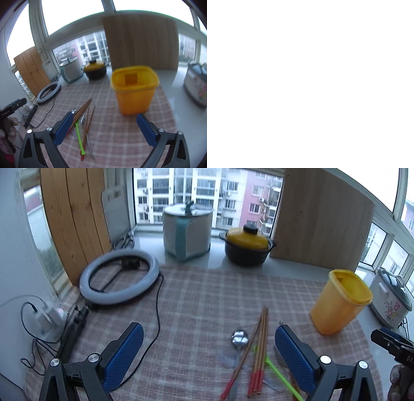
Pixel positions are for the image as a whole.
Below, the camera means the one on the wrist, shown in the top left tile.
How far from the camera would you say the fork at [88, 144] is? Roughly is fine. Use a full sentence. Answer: The depth of the fork at [88, 144] is 0.22 m.
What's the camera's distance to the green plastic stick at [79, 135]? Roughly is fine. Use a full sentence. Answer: The camera sees the green plastic stick at [79, 135] at a depth of 0.24 m.
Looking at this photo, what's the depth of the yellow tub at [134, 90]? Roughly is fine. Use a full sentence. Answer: Looking through the camera, the yellow tub at [134, 90] is about 0.18 m away.
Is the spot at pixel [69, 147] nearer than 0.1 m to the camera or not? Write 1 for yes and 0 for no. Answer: 0
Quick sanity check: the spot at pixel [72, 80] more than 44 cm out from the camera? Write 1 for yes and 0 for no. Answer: 1
